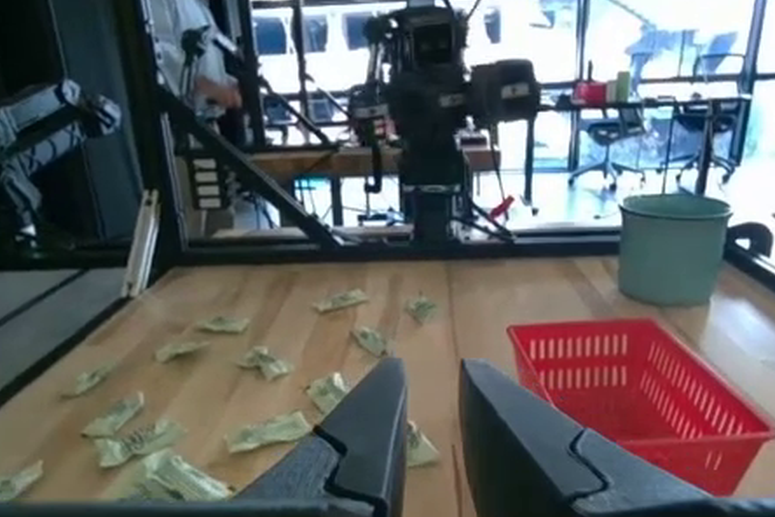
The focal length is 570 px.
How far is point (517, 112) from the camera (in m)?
0.559
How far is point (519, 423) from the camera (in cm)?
7.7
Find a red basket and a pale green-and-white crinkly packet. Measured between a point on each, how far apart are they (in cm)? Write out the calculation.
Red basket: at (611, 371), depth ≈ 43.2 cm
Pale green-and-white crinkly packet: at (281, 428), depth ≈ 40.6 cm
Difference across the image ≈ 24.8 cm
Depth difference = 43.2 − 40.6 = 2.6 cm
Distance = √(difference across the image² + depth difference²) = √(24.8² + 2.6²) = 24.9 cm
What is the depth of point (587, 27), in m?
3.967
